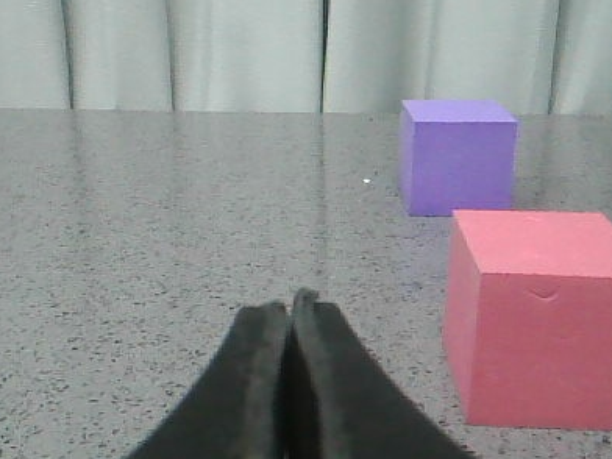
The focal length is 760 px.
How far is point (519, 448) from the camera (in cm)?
26.2
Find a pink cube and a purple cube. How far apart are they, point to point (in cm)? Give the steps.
Pink cube: at (555, 297), depth: about 25.6 cm
Purple cube: at (458, 142), depth: about 45.4 cm
Difference in the image plane: about 6.2 cm
Depth difference = 45.4 - 25.6 = 19.8 cm
Distance = sqrt(difference in the image plane^2 + depth difference^2) = sqrt(6.2^2 + 19.8^2) = 20.7 cm
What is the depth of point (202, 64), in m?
0.733
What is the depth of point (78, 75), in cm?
74.0
